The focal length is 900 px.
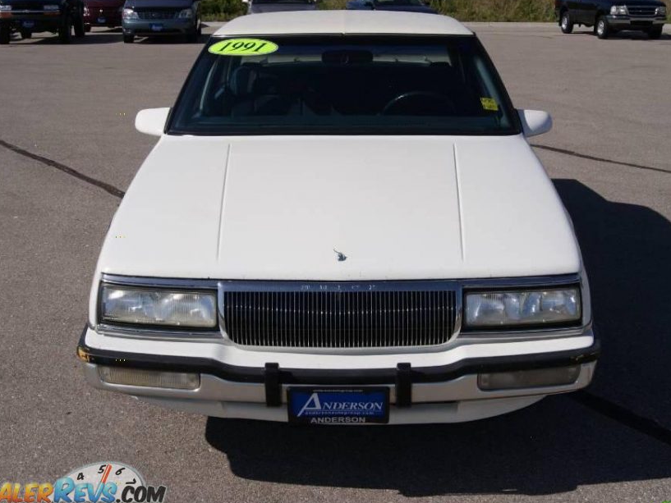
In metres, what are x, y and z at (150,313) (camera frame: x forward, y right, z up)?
(3.34, -0.68, -0.23)

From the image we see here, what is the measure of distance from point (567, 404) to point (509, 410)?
73 cm

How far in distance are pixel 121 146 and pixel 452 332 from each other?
7122 millimetres

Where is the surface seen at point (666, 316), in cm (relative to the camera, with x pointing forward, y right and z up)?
(513, 189, -37)

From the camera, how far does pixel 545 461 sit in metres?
3.67

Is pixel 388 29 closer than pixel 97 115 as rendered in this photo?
Yes

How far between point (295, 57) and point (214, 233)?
1.75 metres

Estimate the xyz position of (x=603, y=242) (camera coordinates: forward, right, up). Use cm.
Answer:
(641, 191, 6)

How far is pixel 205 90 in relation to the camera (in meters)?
4.78

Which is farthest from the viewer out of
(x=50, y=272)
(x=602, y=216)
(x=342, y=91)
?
(x=602, y=216)

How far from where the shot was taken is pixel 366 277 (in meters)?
3.25

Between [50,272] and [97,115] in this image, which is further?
[97,115]

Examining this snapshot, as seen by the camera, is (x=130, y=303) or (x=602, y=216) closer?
(x=130, y=303)

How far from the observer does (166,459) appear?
369 cm

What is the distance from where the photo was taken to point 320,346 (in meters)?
3.27

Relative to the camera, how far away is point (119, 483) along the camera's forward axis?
3.56m

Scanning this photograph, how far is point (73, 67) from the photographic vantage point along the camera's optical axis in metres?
17.7

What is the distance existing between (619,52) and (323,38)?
692 inches

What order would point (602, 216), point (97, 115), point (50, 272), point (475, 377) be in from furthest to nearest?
point (97, 115) > point (602, 216) > point (50, 272) > point (475, 377)

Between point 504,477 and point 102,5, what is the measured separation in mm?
26804

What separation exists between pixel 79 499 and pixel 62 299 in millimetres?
2095

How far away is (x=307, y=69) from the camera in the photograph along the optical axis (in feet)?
15.9

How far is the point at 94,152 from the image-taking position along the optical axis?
9412 mm
